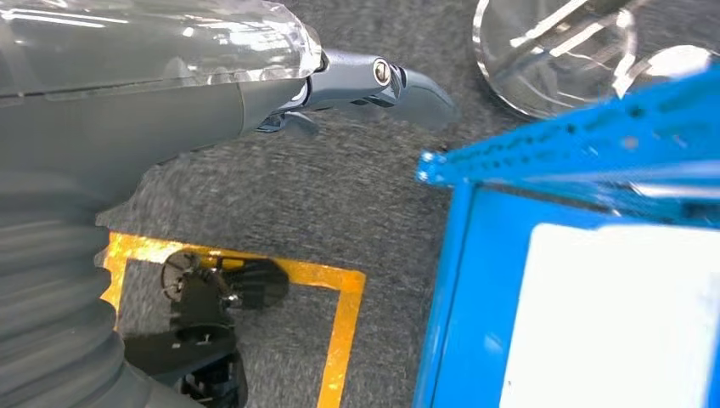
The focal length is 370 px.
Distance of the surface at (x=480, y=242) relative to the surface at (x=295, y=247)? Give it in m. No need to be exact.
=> Roughly 0.27 m
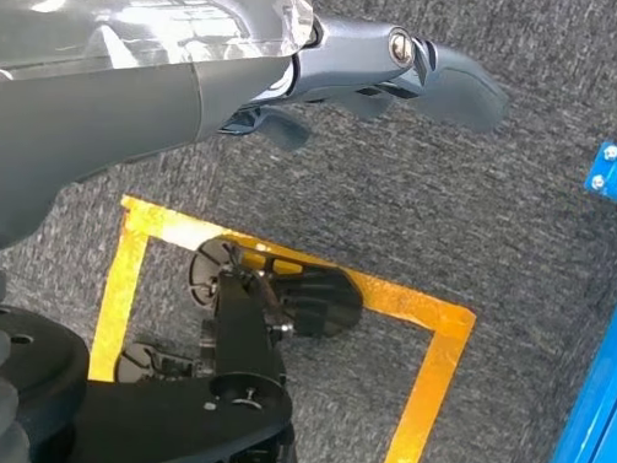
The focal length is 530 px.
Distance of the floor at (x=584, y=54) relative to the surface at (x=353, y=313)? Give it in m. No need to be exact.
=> Roughly 0.32 m
